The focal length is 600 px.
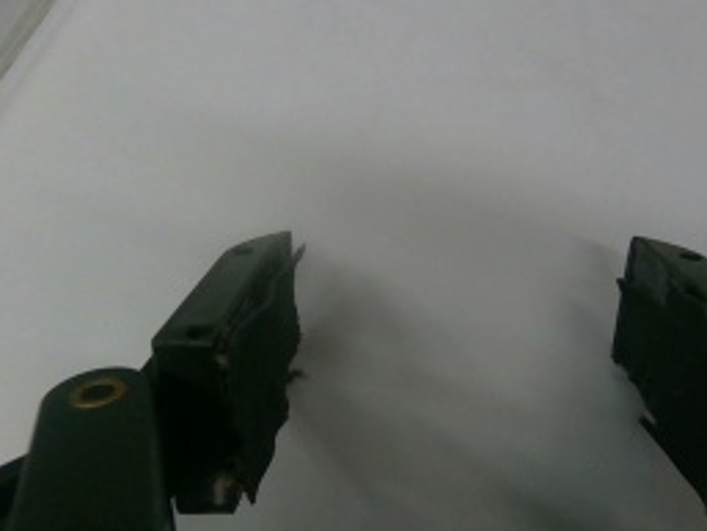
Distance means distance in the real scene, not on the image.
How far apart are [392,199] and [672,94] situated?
0.244 feet

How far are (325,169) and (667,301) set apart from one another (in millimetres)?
80

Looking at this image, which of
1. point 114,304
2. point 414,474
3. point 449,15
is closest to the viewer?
point 414,474

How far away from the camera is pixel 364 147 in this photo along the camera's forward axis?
0.14 metres

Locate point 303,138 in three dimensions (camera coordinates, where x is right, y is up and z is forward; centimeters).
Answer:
(-1.1, 3.0, 14.1)

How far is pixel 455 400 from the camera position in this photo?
0.10 meters

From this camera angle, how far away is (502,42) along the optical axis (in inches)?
5.81

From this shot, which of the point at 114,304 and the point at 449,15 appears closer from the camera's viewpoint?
the point at 114,304

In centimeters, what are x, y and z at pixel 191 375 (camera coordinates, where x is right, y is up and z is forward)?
(-1.9, -1.3, 7.2)

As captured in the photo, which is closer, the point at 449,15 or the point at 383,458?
the point at 383,458

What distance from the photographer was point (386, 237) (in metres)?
0.12

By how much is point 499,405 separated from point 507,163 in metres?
0.06

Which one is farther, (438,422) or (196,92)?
(196,92)

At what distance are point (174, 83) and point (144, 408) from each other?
0.340 feet

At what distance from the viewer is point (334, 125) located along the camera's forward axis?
0.464 feet

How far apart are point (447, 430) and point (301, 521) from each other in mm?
28

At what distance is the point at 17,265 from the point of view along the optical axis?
0.13m

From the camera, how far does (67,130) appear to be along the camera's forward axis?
0.14 m

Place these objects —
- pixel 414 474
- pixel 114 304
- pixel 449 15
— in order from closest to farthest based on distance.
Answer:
pixel 414 474 → pixel 114 304 → pixel 449 15

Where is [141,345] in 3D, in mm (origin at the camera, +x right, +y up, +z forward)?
(-41, -15, 119)

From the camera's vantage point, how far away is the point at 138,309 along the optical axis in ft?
0.41

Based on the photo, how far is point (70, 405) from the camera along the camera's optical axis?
0.07 metres
